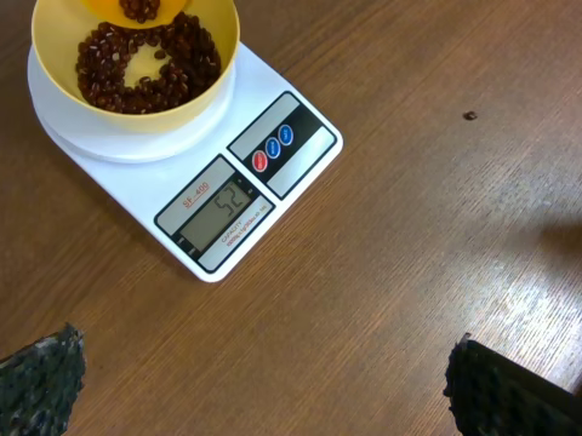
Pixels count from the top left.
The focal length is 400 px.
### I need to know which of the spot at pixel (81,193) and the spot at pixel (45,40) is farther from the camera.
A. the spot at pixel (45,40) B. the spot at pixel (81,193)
B

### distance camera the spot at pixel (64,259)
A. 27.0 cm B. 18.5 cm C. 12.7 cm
A

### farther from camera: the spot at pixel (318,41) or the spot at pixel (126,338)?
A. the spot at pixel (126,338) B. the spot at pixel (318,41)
B

